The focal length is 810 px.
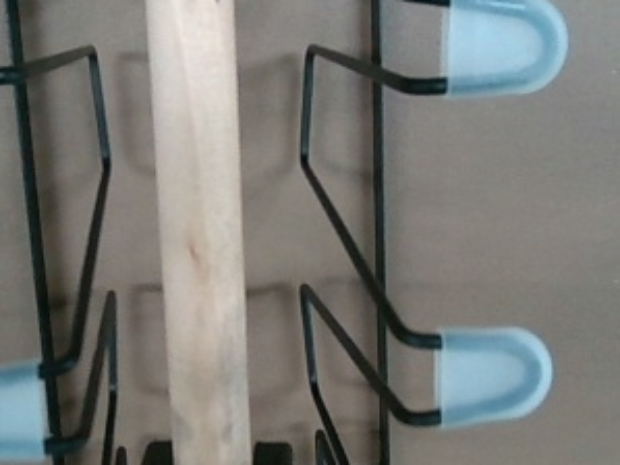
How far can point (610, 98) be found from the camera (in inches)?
12.14

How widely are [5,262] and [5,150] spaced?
4.3cm

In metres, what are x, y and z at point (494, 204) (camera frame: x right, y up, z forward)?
(0.071, 0.011, 0.314)

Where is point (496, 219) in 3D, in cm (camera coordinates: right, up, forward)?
(7.2, 0.6, 31.5)

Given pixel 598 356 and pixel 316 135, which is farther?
pixel 598 356

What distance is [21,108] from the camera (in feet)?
0.925

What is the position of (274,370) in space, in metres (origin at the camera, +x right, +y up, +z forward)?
(-0.014, -0.054, 0.321)

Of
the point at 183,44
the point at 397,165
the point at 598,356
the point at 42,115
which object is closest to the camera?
the point at 183,44

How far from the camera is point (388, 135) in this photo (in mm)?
302

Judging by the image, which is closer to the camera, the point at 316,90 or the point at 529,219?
the point at 316,90

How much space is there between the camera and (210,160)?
0.122 m

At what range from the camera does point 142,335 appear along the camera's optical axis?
0.311 meters

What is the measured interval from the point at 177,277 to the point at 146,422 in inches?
8.17

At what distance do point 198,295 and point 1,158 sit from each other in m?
0.188

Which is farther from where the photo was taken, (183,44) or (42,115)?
(42,115)

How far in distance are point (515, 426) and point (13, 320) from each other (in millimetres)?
206

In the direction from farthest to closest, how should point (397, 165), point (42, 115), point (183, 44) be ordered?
point (397, 165)
point (42, 115)
point (183, 44)

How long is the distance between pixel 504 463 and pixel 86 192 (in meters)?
0.203

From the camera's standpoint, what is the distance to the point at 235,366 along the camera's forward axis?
134 mm

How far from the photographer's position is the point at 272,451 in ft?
0.532

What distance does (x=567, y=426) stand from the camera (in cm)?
34.2

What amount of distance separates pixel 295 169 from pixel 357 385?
0.091m

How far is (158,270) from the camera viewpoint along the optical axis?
11.99 inches
